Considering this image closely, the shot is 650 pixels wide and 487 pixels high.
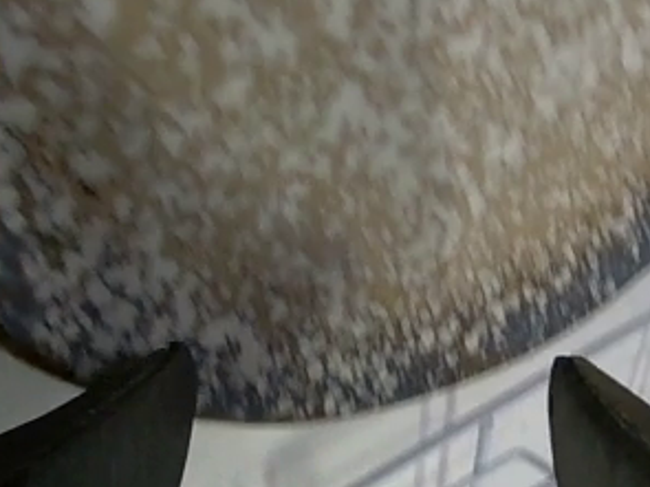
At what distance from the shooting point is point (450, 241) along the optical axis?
201 millimetres

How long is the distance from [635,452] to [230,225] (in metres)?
0.088

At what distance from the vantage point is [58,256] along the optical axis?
0.135 metres

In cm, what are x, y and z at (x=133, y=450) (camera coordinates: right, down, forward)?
(-2.7, 2.9, 12.2)

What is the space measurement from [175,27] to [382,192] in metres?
0.062

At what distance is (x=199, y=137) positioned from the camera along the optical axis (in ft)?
0.483

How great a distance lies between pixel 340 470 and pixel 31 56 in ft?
0.515

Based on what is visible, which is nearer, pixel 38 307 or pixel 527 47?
pixel 38 307

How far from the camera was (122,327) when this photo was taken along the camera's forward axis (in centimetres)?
14.8

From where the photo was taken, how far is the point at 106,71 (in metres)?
0.131

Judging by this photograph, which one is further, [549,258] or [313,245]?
[549,258]

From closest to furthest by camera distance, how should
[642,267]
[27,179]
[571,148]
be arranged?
1. [27,179]
2. [571,148]
3. [642,267]

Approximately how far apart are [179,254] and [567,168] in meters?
0.107

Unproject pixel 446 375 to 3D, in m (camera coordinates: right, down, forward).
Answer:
(0.030, 0.033, 0.211)

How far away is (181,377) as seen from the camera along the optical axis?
14.9 centimetres

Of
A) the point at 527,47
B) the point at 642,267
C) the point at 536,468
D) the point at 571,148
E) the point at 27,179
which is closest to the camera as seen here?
the point at 27,179

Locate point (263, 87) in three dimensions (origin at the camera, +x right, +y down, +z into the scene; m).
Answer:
(-0.010, -0.027, 0.149)

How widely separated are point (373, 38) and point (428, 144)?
31mm

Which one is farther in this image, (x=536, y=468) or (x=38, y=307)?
(x=536, y=468)

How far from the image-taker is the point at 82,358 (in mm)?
140

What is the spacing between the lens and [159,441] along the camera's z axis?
0.443 ft

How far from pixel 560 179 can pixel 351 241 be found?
64 mm

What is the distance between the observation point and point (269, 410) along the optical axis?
176mm
